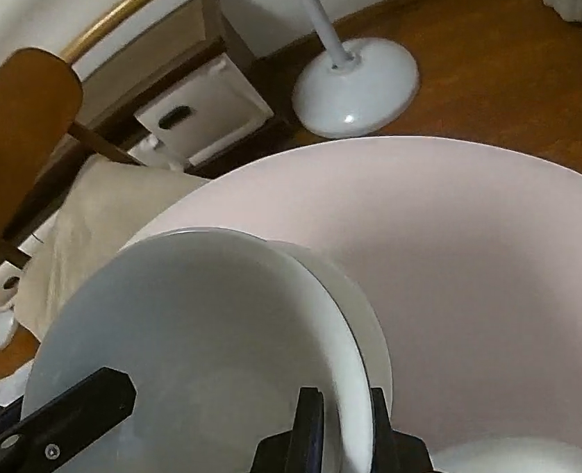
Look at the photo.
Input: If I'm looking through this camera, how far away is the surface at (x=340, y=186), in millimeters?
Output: 251mm
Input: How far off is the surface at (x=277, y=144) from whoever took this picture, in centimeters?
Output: 126.6cm
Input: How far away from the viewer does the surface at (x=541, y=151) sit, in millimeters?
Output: 897mm
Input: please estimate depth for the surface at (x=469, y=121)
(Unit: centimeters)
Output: 102.3cm
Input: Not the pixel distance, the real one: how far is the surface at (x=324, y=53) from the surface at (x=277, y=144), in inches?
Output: 12.9in
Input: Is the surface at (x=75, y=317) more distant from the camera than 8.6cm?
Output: Yes
